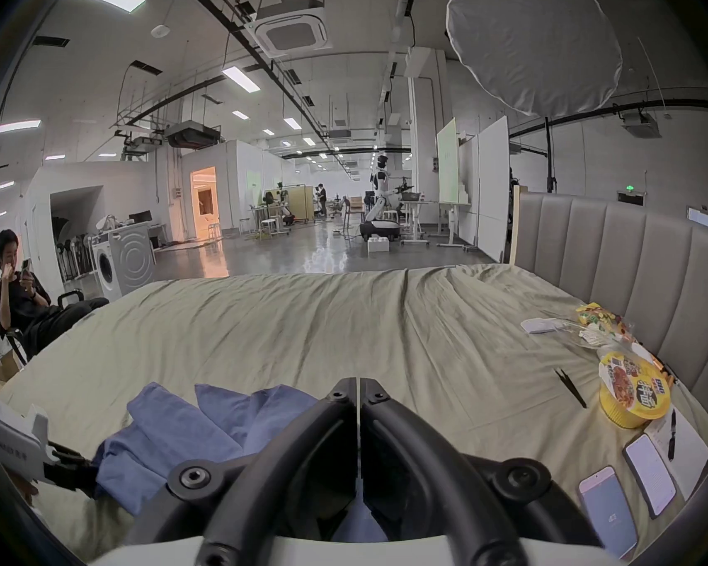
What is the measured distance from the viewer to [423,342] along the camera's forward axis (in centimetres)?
48.6

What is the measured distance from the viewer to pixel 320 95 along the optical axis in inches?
232.83

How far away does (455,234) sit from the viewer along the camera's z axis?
4153mm

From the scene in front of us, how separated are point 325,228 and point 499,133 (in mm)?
4616

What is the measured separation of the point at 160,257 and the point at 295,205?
4213 millimetres

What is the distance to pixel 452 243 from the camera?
372.2 centimetres

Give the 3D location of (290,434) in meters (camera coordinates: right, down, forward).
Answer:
(-0.021, 0.049, 0.065)

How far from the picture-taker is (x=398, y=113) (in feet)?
18.622

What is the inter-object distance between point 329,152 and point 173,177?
5113mm

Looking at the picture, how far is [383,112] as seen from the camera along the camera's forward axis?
6.109 meters

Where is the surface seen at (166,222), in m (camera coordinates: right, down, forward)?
(-5.836, -1.854, 5.625)

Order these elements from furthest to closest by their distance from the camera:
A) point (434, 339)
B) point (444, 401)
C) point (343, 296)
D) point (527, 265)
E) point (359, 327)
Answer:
point (527, 265) → point (343, 296) → point (359, 327) → point (434, 339) → point (444, 401)

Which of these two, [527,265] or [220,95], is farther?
[220,95]

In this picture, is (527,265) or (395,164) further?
(395,164)

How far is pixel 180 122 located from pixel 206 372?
8142mm

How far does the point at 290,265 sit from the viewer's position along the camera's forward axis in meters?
3.232

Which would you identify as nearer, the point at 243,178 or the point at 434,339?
the point at 434,339

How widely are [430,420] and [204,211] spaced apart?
8335mm

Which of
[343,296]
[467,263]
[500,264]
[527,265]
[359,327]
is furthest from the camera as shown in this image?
[467,263]

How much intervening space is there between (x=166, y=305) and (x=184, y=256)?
4972 millimetres

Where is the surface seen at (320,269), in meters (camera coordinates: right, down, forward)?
(-0.423, -0.175, 2.957)

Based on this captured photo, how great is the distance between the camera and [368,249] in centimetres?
347.3

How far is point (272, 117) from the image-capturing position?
6.130 metres
